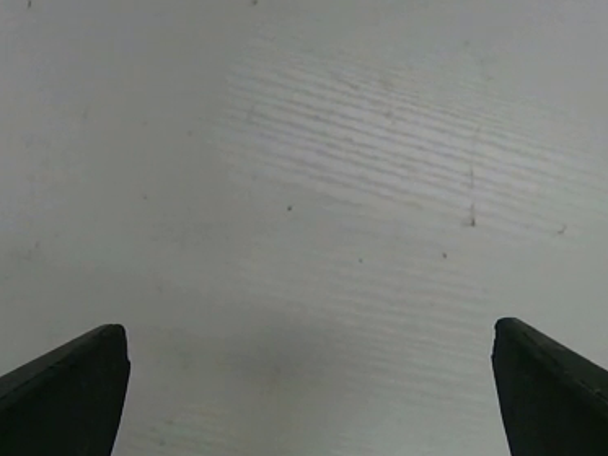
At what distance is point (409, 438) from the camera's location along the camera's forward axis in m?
0.259

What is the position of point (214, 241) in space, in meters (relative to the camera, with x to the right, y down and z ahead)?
(-0.035, 0.006, 0.258)

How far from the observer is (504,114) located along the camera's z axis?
0.855 feet

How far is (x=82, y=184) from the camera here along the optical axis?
257mm

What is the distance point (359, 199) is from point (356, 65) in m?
0.053

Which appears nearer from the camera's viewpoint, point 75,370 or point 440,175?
point 75,370

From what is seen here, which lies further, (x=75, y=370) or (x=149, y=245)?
(x=149, y=245)

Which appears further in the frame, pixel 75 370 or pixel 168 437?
pixel 168 437

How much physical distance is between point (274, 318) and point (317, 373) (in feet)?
0.093

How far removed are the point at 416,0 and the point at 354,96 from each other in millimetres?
46

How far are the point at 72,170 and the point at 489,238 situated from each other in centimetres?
16.8

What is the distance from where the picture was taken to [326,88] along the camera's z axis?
10.20 inches

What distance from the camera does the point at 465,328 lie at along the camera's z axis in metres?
0.259

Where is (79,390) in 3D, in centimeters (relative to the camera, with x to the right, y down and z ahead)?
(-4.2, 3.0, 12.0)

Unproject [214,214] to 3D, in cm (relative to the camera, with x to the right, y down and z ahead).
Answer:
(-3.5, -0.5, 25.8)

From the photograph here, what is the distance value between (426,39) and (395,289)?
0.101 m

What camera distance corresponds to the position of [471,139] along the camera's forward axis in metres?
0.260

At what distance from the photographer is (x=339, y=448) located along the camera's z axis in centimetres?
25.8

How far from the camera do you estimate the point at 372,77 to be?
259 mm

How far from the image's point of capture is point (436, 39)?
260 millimetres

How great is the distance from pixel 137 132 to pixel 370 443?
0.156m
